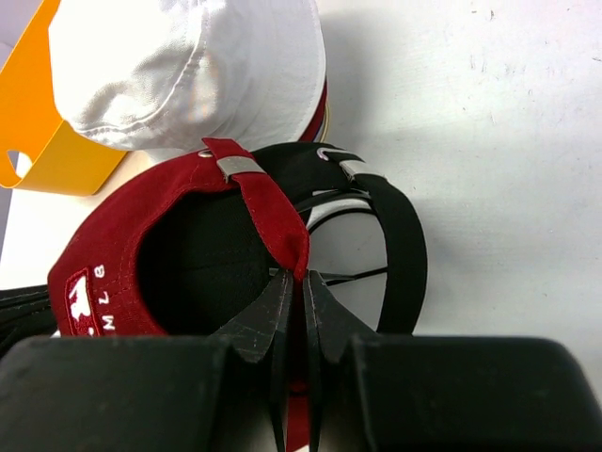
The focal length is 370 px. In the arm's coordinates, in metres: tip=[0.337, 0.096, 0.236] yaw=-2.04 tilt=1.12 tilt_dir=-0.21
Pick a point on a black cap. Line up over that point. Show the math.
Black cap: pixel (395, 235)
Spot straight below the gripper: (291, 271)
Gap right in the image ~ 0.035 m
Gap up in the image ~ 0.015 m
Image right, in the arm's axes = (cos(yaw), sin(yaw)) = (cos(-2.04), sin(-2.04)) = (-0.452, -0.892)
Image up, in the arm's axes = (-sin(yaw), cos(yaw)) = (0.892, -0.452)
Move = gap right * image right + gap up * image up = 0.035 * (-0.452, -0.892) + 0.015 * (0.892, -0.452) = (-0.002, -0.038) m
Goal = tip + move = (0.337, 0.096) + (-0.002, -0.038) = (0.335, 0.058) m
Distance to move = sqrt((-0.002)**2 + (-0.038)**2) = 0.038 m
Already lined up (within 0.02 m)? 0.038 >= 0.02, so no
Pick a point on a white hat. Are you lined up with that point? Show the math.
White hat: pixel (188, 66)
Spot straight below the gripper: (291, 271)
Gap right in the image ~ -0.094 m
Gap up in the image ~ 0.137 m
Image right, in the arm's axes = (cos(yaw), sin(yaw)) = (cos(-2.04), sin(-2.04)) = (-0.452, -0.892)
Image up, in the arm's axes = (-sin(yaw), cos(yaw)) = (0.892, -0.452)
Move = gap right * image right + gap up * image up = -0.094 * (-0.452, -0.892) + 0.137 * (0.892, -0.452) = (0.165, 0.022) m
Goal = tip + move = (0.337, 0.096) + (0.165, 0.022) = (0.502, 0.118) m
Distance to move = sqrt(0.165**2 + 0.022**2) = 0.166 m
Lined up (within 0.02 m)? 0.166 >= 0.02, so no
